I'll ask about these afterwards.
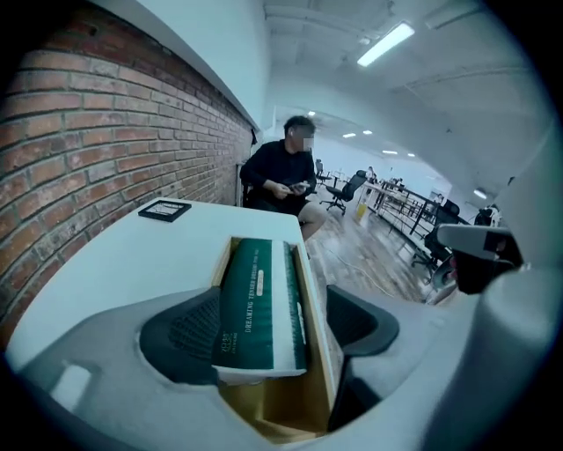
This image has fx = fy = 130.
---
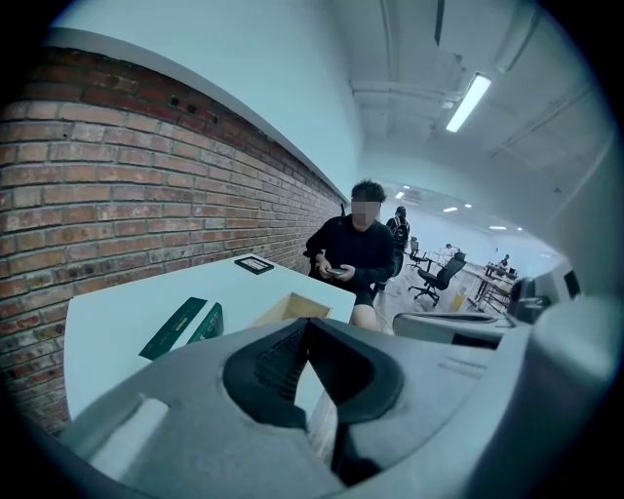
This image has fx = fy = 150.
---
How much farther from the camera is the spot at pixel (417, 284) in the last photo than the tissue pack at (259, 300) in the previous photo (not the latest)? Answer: 115.4 inches
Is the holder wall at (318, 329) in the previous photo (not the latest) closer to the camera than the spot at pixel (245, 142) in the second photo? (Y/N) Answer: Y
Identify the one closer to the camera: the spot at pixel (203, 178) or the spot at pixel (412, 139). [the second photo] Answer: the spot at pixel (203, 178)
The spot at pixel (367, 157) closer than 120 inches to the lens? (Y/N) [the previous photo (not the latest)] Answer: N
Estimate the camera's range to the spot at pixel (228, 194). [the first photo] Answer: roughly 65.2 inches
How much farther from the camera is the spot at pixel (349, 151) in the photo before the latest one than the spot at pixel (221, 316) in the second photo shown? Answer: 153.8 inches
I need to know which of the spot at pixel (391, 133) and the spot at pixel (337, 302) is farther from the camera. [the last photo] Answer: the spot at pixel (391, 133)
